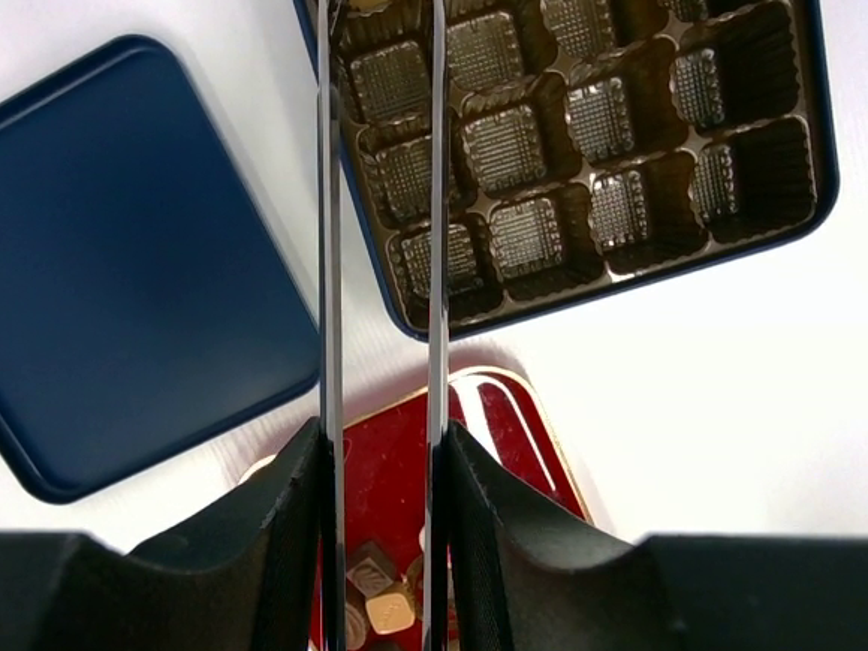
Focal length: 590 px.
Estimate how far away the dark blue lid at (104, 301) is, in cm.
28.8
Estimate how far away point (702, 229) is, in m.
0.240
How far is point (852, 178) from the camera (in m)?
0.278
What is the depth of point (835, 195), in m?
0.226
